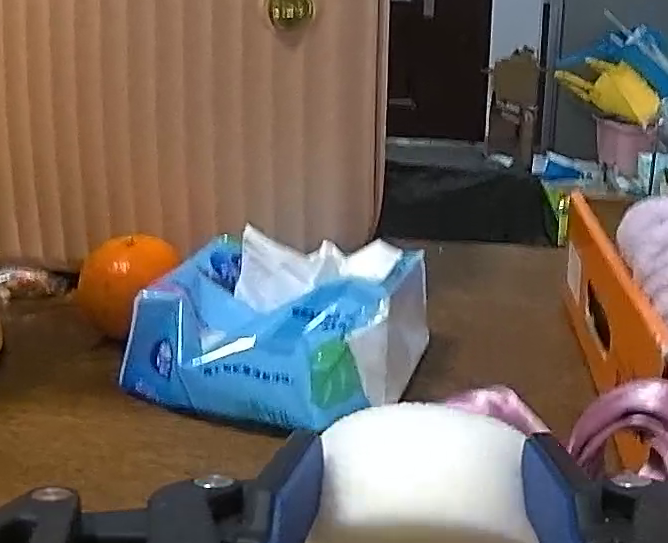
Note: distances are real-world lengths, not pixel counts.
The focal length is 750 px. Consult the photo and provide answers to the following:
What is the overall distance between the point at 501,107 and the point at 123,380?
13.714 ft

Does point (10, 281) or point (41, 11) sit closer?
point (41, 11)

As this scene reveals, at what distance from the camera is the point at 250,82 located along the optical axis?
42.3 centimetres

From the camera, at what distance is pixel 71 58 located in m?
0.43

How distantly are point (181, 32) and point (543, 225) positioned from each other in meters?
0.88

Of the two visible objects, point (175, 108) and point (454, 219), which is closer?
point (175, 108)

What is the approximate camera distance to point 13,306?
461mm

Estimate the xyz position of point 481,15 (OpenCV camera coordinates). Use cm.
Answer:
(91.0, -162.8, 449.4)

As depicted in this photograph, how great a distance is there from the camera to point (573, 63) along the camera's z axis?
8.912 ft

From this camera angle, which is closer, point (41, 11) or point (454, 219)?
point (41, 11)

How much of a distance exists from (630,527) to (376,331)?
0.789 feet

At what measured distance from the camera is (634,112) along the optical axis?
7.837 feet

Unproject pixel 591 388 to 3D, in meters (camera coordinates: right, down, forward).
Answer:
(0.130, 0.060, 0.363)

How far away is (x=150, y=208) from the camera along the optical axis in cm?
45.8

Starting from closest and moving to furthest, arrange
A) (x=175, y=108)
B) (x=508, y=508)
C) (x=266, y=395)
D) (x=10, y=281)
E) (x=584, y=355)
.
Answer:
(x=508, y=508) < (x=266, y=395) < (x=584, y=355) < (x=175, y=108) < (x=10, y=281)

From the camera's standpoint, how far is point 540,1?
4385 millimetres

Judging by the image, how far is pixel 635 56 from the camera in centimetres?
239.3

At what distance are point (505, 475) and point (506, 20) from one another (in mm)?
4748

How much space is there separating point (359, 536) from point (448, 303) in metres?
0.34

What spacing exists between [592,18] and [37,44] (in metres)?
2.78

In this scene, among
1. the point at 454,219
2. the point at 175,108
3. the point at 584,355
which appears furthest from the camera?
the point at 454,219

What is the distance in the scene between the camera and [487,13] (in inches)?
176.39

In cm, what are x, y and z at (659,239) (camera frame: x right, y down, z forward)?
(13.5, -1.3, 29.1)
